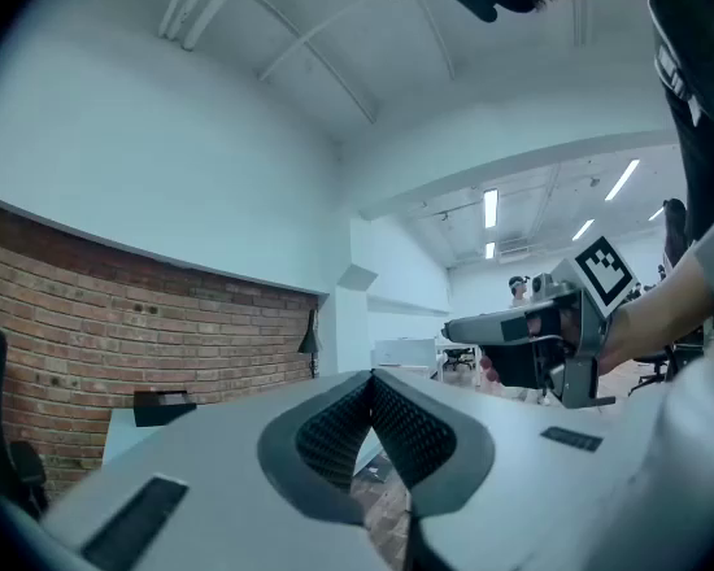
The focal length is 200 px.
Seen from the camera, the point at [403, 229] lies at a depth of 318.1 cm.
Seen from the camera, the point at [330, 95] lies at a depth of 133.4 cm.
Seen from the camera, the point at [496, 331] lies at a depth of 15.1 cm.
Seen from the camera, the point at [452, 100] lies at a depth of 116.4 cm.
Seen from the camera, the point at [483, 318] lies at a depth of 16.0 cm.
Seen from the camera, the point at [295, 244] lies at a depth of 125.4 cm.
